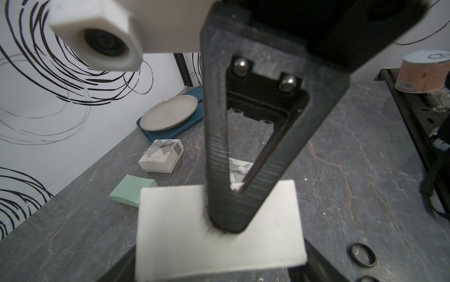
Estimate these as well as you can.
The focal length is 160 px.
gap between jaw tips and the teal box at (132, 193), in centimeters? My estimate: 27.5 cm.
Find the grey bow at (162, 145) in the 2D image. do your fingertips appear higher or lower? The fingertips are lower in the 2D image.
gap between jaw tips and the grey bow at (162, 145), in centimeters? My estimate: 32.3 cm.
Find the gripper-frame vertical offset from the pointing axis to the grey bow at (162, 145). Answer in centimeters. The gripper's vertical error to the grey bow at (162, 145), expressed in its own frame, is 9.0 cm down.
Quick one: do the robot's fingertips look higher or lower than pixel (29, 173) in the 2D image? The robot's fingertips are lower in the 2D image.
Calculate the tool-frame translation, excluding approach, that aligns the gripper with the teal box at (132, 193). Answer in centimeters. Move the gripper 17.5 cm to the left and 13.1 cm down.
